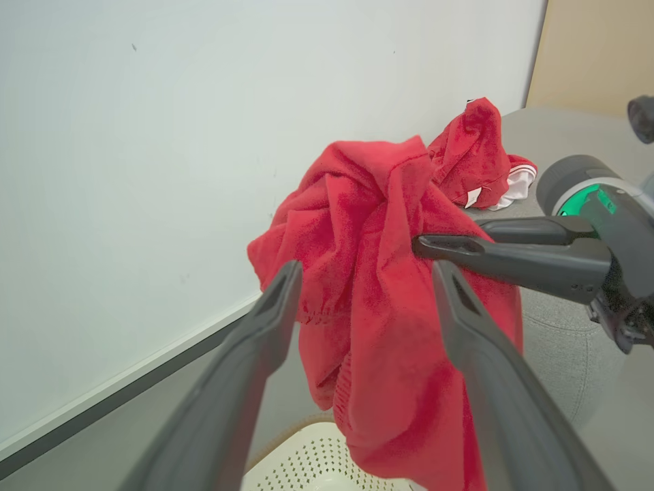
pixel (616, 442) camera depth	51.7cm
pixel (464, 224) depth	15.0cm
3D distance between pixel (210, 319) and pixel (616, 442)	86.2cm
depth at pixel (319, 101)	76.1cm
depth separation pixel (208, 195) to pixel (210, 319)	10.0cm
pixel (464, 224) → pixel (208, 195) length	59.5cm
